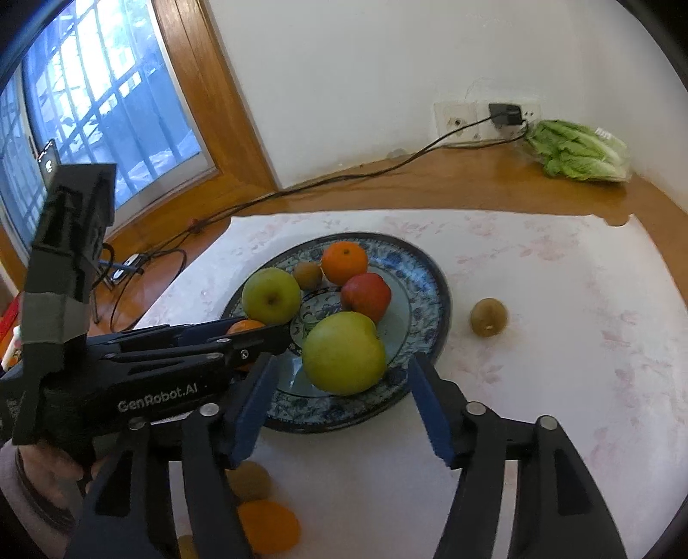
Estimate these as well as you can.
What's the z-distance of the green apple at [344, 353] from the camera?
approx. 12.2 cm

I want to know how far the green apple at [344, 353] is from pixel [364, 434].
approx. 5.1 cm

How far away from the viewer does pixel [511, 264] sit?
approx. 18.4 cm

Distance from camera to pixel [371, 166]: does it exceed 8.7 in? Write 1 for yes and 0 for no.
1

